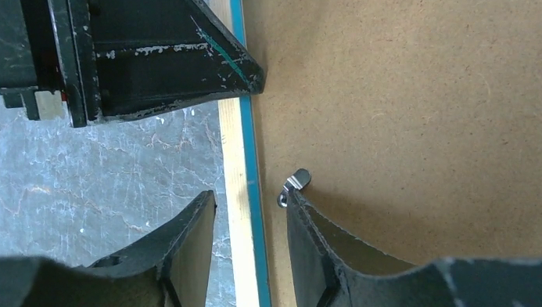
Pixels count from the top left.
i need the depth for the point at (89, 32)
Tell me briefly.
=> Seen from the camera, the point at (89, 32) lies at a depth of 0.102 metres.
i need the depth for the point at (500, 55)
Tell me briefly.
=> Seen from the camera, the point at (500, 55) lies at a depth of 0.114 metres.
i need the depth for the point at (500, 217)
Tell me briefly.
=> Seen from the camera, the point at (500, 217) lies at a depth of 0.115 metres.
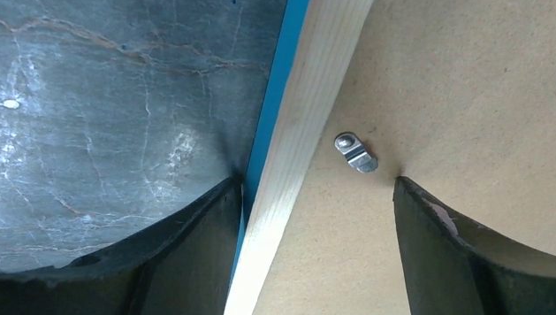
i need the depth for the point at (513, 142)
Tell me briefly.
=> Seen from the camera, the point at (513, 142) lies at a depth of 0.146 metres.
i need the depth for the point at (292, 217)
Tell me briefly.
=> Seen from the camera, the point at (292, 217) lies at a depth of 0.164 metres.
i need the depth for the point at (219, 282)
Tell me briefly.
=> Seen from the camera, the point at (219, 282) lies at a depth of 0.121 metres.
